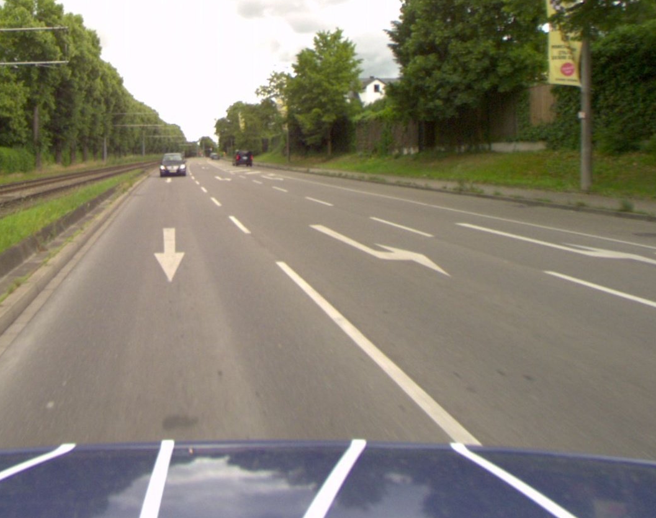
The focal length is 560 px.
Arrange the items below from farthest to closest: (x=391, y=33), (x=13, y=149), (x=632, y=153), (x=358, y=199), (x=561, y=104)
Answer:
(x=13, y=149) > (x=391, y=33) > (x=561, y=104) > (x=632, y=153) > (x=358, y=199)

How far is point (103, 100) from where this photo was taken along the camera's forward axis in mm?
64242

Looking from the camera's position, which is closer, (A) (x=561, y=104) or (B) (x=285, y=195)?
(B) (x=285, y=195)

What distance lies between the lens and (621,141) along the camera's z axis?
23551 mm

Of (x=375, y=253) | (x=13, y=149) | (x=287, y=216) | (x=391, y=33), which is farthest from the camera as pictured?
(x=13, y=149)

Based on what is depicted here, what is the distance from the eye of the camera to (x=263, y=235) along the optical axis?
10.7m

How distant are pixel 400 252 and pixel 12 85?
35.6 meters

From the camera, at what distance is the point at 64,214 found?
1122 centimetres

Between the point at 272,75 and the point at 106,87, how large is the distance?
76.8ft

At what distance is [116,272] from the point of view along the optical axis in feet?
25.1

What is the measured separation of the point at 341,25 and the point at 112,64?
34.2 meters

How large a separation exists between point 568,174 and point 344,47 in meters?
34.3

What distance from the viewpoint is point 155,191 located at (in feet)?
75.8

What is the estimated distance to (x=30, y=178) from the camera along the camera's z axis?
112ft

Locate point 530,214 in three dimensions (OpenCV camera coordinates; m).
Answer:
(4.64, -1.22, 15.81)

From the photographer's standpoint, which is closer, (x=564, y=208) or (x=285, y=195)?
(x=564, y=208)

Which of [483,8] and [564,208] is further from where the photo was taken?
[483,8]

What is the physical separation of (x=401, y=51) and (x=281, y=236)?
26.4m

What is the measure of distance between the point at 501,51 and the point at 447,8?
3.46m

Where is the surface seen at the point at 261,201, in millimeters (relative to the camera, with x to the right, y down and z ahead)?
(-2158, -1769, 17679)

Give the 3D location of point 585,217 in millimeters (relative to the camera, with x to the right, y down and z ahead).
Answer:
(5836, -1180, 15947)

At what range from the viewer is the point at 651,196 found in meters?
18.3

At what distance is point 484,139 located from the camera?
32580mm
